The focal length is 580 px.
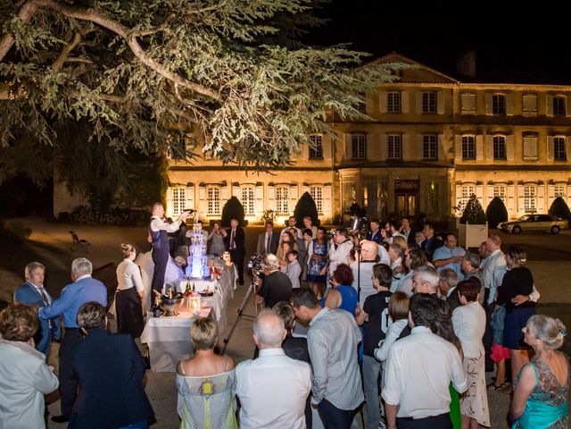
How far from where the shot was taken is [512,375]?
7773 millimetres

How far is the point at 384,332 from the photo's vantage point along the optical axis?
6.00m

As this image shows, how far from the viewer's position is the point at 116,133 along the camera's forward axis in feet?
64.9

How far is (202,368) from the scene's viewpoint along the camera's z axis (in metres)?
4.30

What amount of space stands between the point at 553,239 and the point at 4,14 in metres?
31.7

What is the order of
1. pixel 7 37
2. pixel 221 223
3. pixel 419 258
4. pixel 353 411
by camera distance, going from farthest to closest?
pixel 221 223
pixel 7 37
pixel 419 258
pixel 353 411

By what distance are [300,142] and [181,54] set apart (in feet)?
8.05

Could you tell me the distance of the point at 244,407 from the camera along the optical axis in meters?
4.12

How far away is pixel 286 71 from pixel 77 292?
4.67 metres

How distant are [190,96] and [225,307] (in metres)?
3.99

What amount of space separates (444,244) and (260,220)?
31.9m

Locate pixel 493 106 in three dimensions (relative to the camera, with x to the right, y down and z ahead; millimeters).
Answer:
(16406, -8466, 45750)

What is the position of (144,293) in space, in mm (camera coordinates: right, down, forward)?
(-2217, 1238, 9109)

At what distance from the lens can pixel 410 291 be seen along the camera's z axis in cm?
739

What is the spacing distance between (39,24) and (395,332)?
356 inches

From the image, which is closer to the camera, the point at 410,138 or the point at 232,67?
the point at 232,67

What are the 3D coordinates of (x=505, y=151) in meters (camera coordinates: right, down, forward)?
(17.44, -4.99, 46.06)

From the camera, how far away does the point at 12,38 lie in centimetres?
927

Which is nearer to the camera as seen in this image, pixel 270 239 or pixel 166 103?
pixel 166 103

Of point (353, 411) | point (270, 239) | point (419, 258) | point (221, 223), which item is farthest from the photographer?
point (221, 223)

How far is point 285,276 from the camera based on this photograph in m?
8.39

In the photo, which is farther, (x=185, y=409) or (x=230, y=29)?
(x=230, y=29)

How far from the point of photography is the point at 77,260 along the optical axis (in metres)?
6.71
